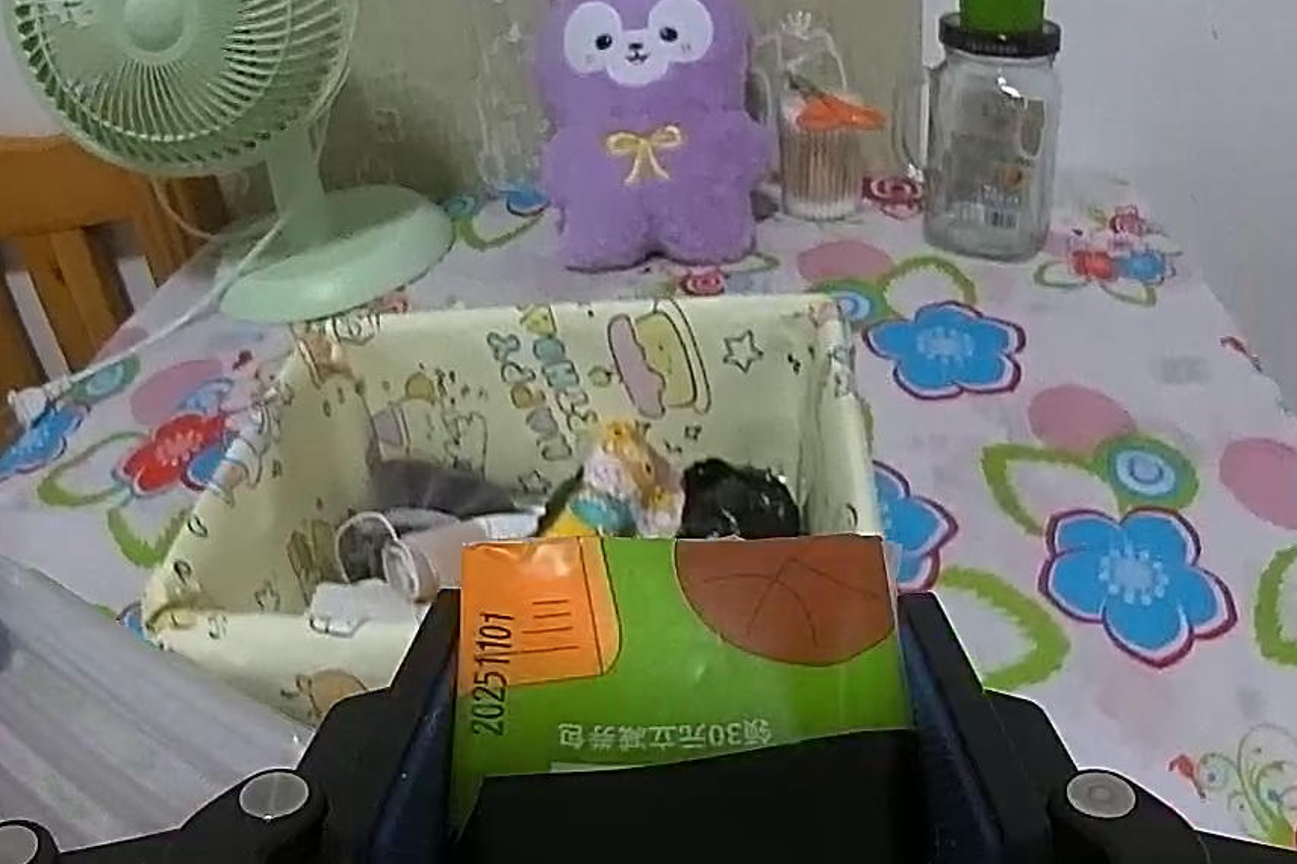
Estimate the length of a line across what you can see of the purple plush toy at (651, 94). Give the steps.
True span ~ 12.1 cm
Opposite edges: (543, 100), (743, 90)
Apparent span = sqrt((743 - 543)**2 + (100 - 90)**2) = 200 px
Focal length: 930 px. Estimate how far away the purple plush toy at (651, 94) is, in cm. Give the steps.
Distance = focal length * true span / apparent span = 930 * 12.1 / 200 = 56.3 cm
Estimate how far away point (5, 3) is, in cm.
38.6
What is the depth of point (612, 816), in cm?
8.7
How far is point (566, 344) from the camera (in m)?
0.33
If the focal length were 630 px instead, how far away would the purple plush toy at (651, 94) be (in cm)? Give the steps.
Distance = focal length * true span / apparent span = 630 * 12.1 / 200 = 38.1 cm
